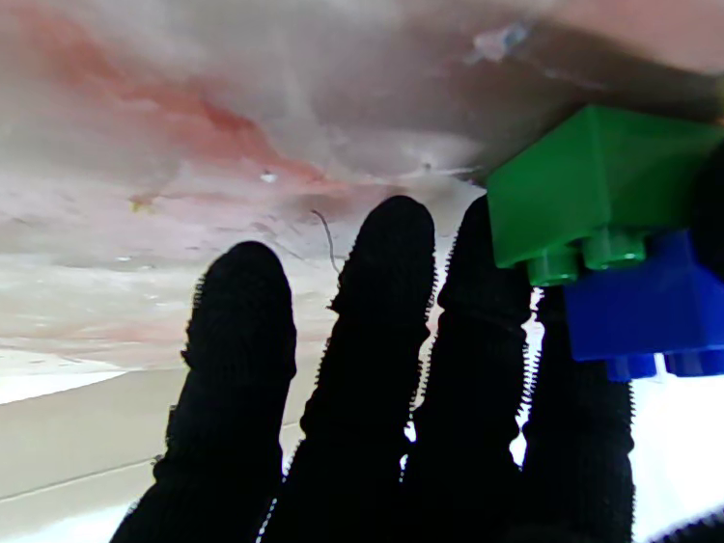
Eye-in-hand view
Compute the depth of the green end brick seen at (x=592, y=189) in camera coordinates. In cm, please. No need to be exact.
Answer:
8 centimetres.
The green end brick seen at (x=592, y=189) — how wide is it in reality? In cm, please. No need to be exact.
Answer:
2 centimetres, roughly.
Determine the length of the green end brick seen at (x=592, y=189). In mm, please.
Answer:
around 42 millimetres
